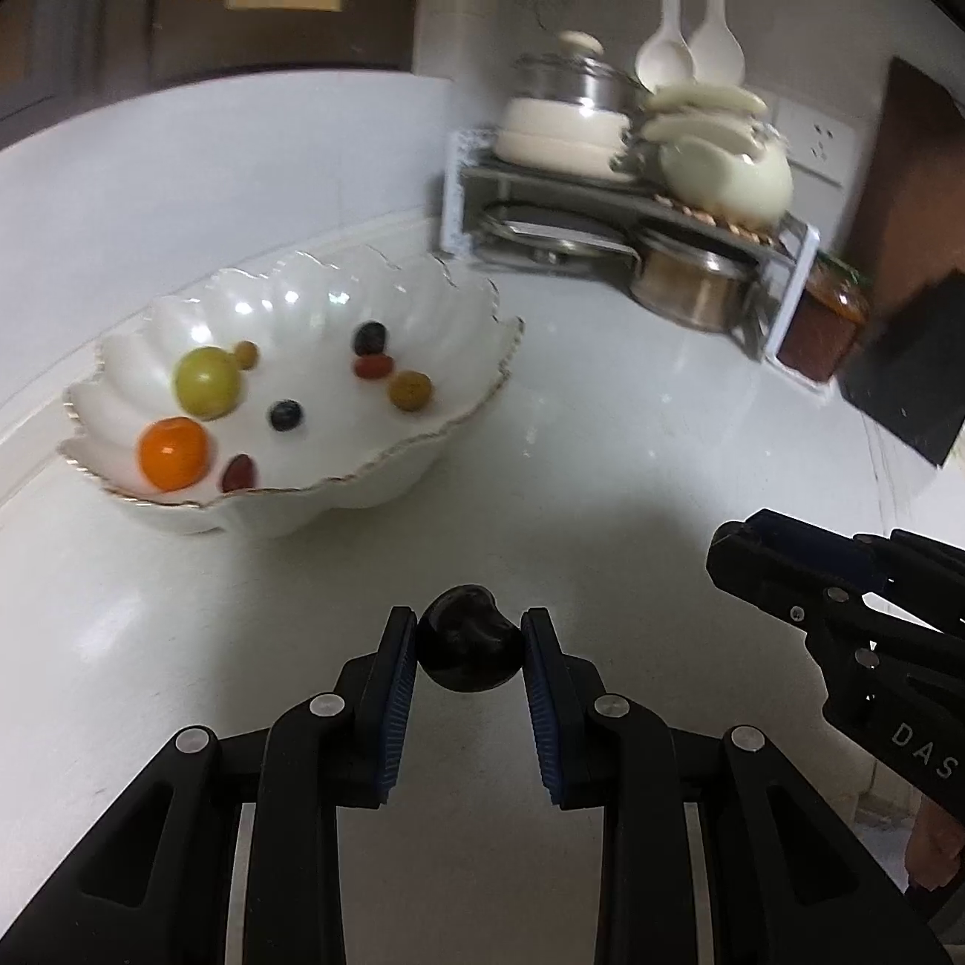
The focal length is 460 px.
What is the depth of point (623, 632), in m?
0.201
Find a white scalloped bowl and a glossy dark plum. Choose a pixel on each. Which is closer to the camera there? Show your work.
White scalloped bowl: at (467, 326), depth ≈ 28.8 cm
Glossy dark plum: at (467, 645), depth ≈ 11.0 cm
Comparison: 11.0 < 28.8
Closer to the camera: glossy dark plum
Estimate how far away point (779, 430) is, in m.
0.328
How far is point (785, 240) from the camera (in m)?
0.356
